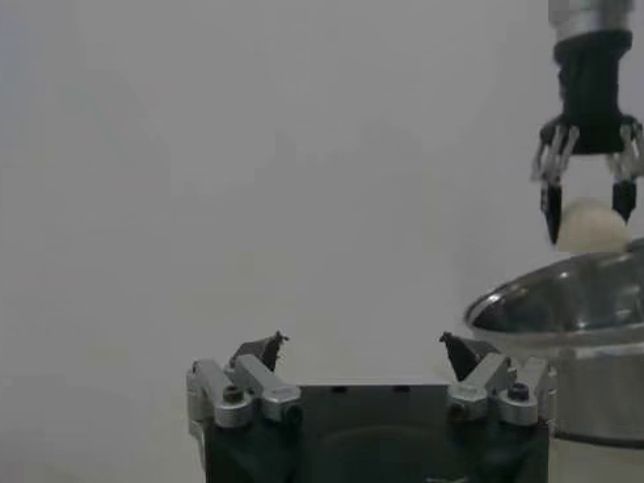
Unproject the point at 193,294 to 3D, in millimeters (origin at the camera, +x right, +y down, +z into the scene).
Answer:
(-176, 73, 603)

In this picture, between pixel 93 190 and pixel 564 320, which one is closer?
pixel 564 320

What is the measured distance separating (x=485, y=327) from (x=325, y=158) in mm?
322

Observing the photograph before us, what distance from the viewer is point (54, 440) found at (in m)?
0.60

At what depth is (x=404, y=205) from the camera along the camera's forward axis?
2.011 feet

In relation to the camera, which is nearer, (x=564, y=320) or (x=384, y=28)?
(x=564, y=320)

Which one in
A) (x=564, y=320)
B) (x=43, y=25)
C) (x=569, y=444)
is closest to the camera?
(x=569, y=444)

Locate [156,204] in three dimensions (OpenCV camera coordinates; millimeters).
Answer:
(-224, -51, 596)

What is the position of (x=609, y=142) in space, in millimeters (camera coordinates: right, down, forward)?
(265, -91, 384)

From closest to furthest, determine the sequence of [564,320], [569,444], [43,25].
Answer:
[569,444] < [564,320] < [43,25]

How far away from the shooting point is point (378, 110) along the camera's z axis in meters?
0.61

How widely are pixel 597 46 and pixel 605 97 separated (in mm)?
45

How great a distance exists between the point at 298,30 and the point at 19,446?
26.91 inches

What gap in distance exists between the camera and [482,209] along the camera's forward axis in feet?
2.04

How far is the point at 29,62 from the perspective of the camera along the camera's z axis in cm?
58.0

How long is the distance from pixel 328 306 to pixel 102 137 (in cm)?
38.2

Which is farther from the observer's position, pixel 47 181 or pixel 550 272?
pixel 47 181

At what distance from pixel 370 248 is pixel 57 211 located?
0.43 meters

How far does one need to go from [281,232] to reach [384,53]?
0.29m

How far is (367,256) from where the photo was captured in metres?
0.61

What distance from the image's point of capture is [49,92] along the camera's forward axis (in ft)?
1.91

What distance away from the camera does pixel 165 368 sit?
1.977 ft

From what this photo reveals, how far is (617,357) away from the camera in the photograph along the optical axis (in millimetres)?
242
